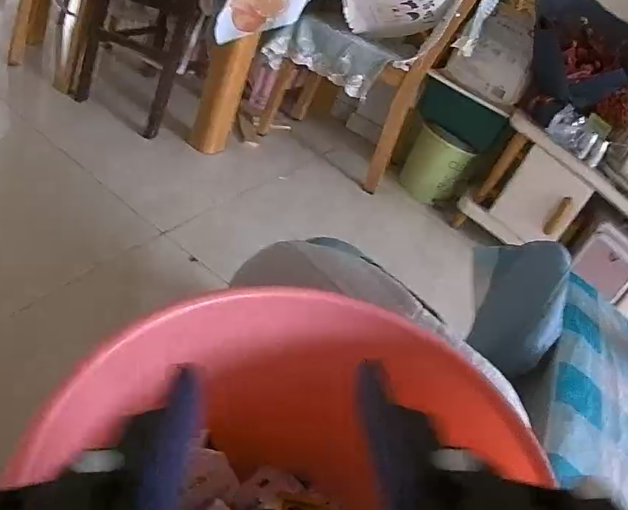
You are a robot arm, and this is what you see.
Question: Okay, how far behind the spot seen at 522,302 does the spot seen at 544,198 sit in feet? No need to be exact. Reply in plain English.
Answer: 3 ft.

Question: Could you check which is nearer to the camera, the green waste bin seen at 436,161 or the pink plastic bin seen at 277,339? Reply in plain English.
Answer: The pink plastic bin is the nearer one.

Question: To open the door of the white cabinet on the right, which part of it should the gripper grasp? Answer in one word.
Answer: Handle

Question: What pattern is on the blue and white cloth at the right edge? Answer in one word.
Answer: Checked

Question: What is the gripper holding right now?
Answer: The gripper doesn't appear to be holding anything; its fingers are open.

